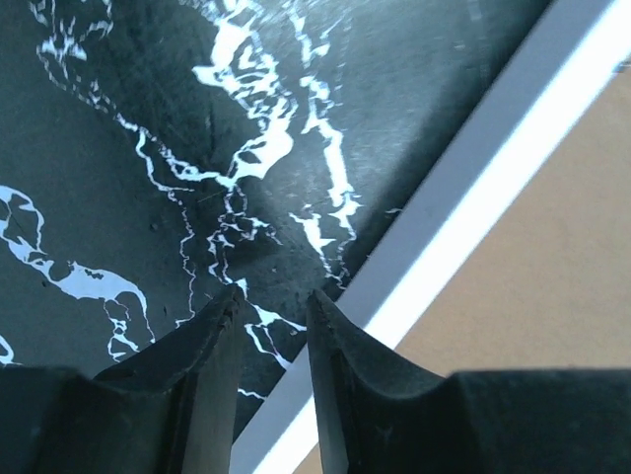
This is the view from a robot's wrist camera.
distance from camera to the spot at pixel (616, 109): 16 centimetres.
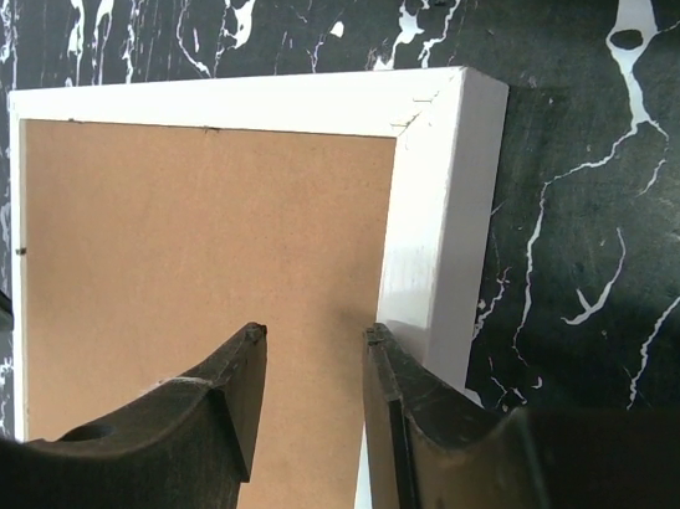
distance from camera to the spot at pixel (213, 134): 21 centimetres.
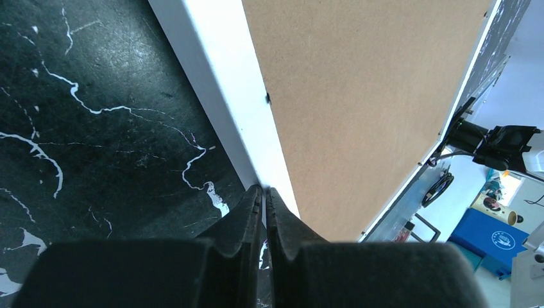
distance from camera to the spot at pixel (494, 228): 243 centimetres.
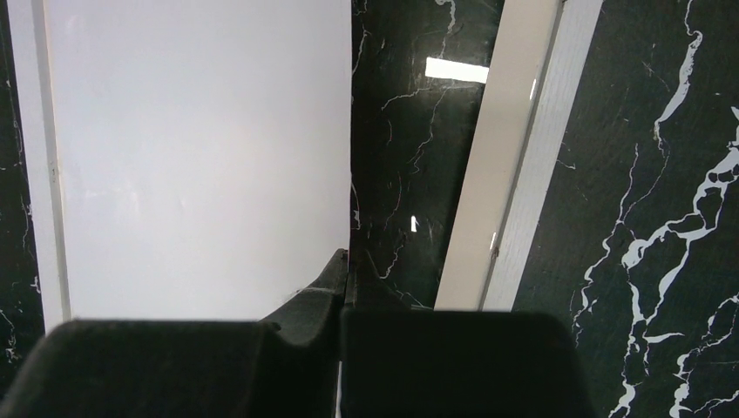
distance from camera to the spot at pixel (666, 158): 22 centimetres.
